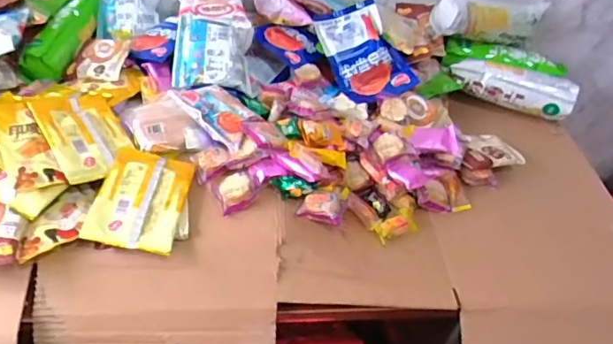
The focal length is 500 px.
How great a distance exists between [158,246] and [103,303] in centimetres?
9.3

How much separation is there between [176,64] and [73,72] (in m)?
0.171

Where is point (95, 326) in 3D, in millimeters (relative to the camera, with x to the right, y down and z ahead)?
(-240, 176, 552)

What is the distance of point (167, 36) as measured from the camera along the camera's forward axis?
2.599 feet

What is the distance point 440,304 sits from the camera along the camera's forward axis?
2.030 ft

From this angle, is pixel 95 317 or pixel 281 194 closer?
pixel 95 317

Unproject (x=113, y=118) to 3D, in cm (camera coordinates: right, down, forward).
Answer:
(-27.0, -7.6, 68.1)

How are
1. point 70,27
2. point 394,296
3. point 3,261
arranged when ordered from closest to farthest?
point 3,261 → point 394,296 → point 70,27

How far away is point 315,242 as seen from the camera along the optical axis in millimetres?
615

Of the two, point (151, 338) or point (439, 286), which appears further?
point (439, 286)

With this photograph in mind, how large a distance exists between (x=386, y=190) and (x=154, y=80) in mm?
390

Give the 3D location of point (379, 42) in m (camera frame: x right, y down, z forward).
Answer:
(0.116, -0.206, 0.807)

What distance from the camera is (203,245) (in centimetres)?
58.7

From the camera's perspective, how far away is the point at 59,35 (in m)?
0.785

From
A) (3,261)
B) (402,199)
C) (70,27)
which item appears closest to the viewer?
(3,261)

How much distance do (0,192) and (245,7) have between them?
1.669ft

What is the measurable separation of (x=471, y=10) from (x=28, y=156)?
0.715m

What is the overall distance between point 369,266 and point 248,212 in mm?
168

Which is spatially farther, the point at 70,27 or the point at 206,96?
the point at 70,27

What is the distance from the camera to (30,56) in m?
0.734

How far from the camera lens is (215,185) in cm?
63.6

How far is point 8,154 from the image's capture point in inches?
22.70

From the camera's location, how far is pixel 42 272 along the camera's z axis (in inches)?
21.81
